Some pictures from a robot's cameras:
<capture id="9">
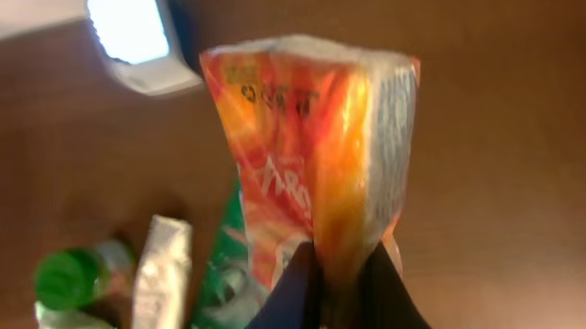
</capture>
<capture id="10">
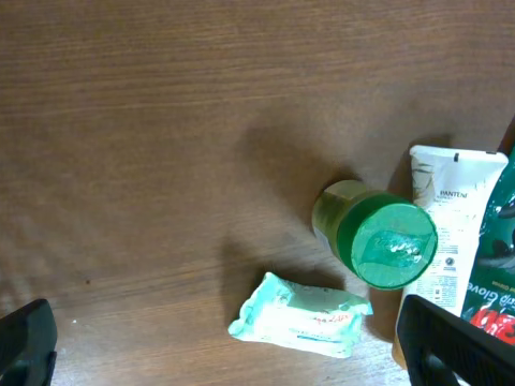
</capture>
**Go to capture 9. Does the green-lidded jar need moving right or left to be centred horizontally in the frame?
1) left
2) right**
2

